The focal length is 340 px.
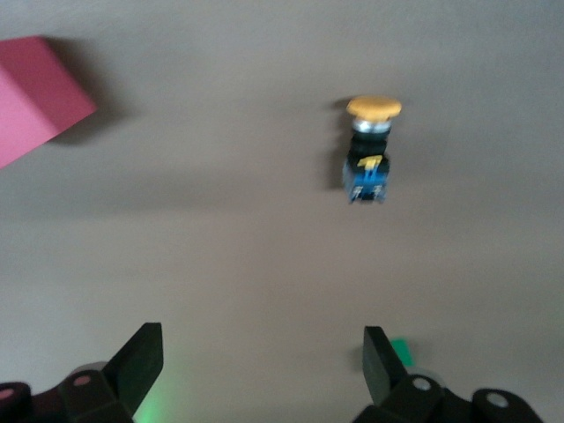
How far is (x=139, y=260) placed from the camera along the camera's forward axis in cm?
34.9

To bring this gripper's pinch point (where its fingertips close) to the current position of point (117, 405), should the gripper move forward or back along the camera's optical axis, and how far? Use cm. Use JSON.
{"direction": "back", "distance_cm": 7.6}

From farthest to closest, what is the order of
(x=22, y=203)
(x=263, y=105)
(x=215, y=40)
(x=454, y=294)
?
(x=454, y=294) > (x=22, y=203) > (x=263, y=105) > (x=215, y=40)

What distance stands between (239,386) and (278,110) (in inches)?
15.21

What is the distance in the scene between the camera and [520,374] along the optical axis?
47.8 centimetres

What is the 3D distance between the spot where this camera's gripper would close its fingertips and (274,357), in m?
0.303

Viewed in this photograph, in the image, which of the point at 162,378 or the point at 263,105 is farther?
the point at 162,378

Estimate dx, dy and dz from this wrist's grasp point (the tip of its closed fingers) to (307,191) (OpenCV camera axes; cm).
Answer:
(3.2, -8.4, 14.8)

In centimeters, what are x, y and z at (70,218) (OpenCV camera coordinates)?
(-20.2, 0.3, 32.0)

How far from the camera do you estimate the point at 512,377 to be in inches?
18.92

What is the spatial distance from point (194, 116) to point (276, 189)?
9.3cm

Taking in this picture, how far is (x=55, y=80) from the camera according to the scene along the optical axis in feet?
0.760

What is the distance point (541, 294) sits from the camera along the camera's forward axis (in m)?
0.392

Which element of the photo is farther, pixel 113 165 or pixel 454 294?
pixel 454 294

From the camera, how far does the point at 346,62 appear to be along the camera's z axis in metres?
0.253

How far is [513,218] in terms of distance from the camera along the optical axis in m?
0.333

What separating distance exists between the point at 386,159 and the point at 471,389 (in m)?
0.424

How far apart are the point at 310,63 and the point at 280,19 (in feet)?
0.118

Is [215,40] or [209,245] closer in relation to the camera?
[215,40]

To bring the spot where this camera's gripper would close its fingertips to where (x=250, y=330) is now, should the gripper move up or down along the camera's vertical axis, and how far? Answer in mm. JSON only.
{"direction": "down", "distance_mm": 78}

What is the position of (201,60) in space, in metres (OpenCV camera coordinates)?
(-0.061, -0.114, 0.250)

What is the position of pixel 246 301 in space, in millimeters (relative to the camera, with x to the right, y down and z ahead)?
(-43, 98, 385)

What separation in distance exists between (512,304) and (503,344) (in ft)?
0.250

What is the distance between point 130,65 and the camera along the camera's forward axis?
24.9 centimetres

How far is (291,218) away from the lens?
0.327 metres

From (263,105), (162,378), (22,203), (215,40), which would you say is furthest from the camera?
(162,378)

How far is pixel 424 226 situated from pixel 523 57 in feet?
0.522
